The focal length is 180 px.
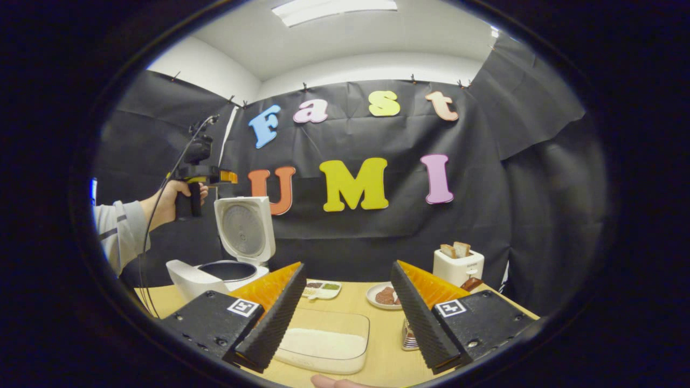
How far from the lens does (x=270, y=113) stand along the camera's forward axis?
3.366 ft

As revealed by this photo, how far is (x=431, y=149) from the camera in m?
0.874

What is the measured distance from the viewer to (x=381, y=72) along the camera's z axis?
1.131m

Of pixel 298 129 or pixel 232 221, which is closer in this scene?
pixel 232 221

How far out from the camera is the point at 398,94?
95.4cm

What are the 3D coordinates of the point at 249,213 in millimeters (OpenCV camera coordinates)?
(-298, 55, 465)

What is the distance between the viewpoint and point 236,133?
3.205 ft

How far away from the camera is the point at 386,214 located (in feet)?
2.892

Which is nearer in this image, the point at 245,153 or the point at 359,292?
the point at 359,292

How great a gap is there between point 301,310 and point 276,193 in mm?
714

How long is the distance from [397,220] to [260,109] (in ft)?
4.341

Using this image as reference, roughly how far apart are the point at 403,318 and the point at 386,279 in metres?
0.481

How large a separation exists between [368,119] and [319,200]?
0.614 m

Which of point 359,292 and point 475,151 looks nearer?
point 359,292

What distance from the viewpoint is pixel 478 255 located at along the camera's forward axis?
0.401 metres

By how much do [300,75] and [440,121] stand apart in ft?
5.073

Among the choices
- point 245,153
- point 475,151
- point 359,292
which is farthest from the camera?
point 245,153

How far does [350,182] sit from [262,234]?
1.883ft

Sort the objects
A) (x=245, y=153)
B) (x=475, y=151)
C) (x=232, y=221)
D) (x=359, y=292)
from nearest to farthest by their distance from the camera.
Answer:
(x=232, y=221) < (x=359, y=292) < (x=475, y=151) < (x=245, y=153)

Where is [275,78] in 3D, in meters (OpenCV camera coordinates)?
(-0.883, -1.653, 1.491)

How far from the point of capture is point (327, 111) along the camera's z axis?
0.987 metres

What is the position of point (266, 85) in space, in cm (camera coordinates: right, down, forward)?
(-97.8, -152.1, 149.0)

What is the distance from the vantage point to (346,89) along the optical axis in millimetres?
1012
